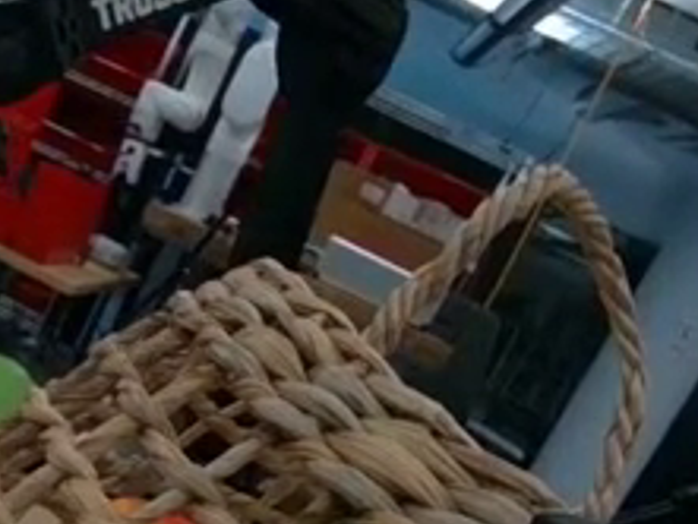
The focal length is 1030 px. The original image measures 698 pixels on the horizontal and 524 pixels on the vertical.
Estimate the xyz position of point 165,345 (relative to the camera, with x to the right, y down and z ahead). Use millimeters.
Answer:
(-41, 19, 231)

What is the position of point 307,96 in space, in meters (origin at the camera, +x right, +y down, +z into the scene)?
(-0.031, -0.110, 0.719)

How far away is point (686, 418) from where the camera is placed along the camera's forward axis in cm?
499.4

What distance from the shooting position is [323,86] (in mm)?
716

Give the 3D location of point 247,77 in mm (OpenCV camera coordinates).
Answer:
(-285, -501, 2879)

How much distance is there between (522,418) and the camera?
4.675 metres

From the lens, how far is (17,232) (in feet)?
7.533

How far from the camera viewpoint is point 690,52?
456.8cm

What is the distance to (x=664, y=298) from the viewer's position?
5073 mm

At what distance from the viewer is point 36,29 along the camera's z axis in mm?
569

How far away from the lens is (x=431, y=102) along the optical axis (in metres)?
4.994

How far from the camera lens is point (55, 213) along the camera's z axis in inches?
91.38
